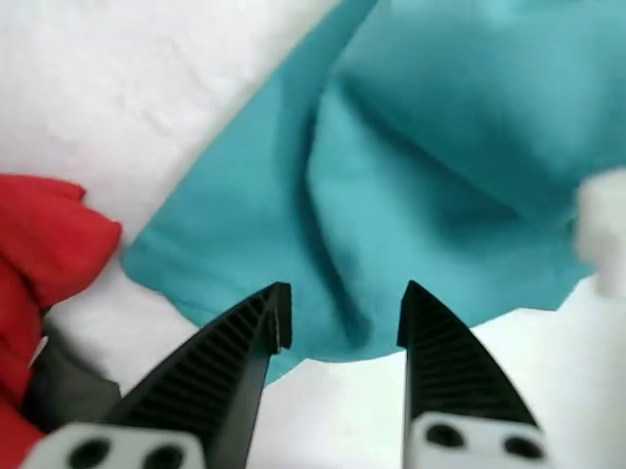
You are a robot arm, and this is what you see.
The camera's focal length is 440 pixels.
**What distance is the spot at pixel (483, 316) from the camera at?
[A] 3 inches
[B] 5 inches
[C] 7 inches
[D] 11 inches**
C

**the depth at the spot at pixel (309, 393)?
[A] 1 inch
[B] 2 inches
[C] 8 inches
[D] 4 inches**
C

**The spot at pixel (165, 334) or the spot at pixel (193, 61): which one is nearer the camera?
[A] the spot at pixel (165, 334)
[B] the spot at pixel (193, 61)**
B

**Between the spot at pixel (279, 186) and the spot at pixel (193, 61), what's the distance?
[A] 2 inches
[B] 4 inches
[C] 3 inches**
A

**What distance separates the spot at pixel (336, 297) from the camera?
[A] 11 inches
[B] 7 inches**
B

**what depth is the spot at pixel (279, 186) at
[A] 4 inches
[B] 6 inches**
B

